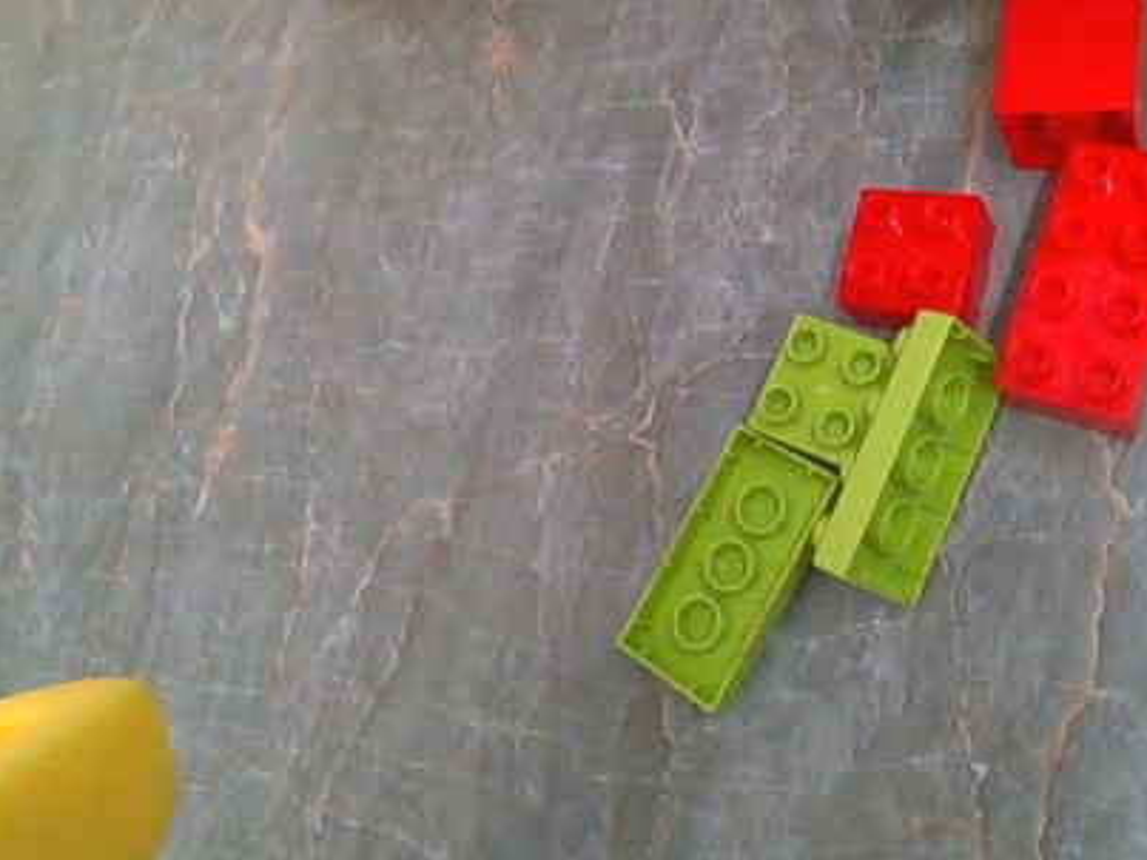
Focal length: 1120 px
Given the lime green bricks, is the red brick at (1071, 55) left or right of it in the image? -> right
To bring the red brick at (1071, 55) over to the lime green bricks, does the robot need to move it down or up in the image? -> down
